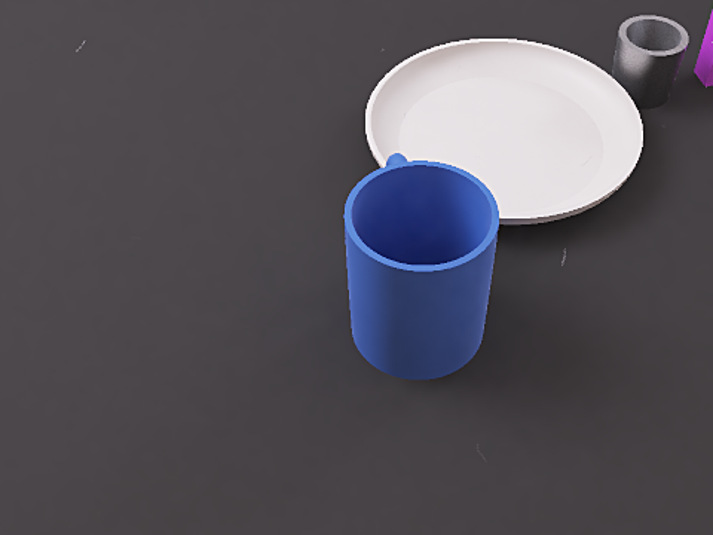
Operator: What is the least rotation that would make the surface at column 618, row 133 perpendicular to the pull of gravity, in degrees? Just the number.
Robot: 32
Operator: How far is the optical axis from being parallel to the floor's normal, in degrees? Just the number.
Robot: 41
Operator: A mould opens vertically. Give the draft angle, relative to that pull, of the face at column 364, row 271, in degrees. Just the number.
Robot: 0
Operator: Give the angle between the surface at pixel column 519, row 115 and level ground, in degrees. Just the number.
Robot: 0
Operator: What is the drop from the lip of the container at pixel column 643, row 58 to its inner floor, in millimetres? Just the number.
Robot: 40
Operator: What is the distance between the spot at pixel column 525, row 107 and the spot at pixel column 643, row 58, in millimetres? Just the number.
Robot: 78
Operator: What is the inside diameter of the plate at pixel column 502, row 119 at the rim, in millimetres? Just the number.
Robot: 160
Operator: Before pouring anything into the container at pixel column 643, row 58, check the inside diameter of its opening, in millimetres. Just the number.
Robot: 34
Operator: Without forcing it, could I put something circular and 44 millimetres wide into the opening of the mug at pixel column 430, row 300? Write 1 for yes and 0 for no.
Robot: 1
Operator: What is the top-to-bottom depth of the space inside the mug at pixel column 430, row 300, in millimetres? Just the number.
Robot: 81
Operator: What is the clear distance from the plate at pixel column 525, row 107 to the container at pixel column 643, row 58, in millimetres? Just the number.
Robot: 7
